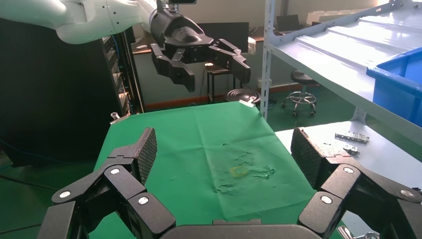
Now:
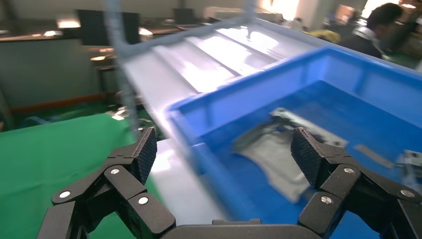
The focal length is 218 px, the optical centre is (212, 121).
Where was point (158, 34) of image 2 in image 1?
[261, 41]
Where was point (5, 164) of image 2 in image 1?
[175, 130]
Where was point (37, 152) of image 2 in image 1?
[193, 124]
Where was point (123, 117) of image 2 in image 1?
[254, 105]
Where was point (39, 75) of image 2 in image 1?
[162, 79]
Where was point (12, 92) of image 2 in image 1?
[144, 92]
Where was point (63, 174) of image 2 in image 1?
[216, 142]
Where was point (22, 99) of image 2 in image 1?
[149, 98]
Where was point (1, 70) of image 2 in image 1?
[140, 75]
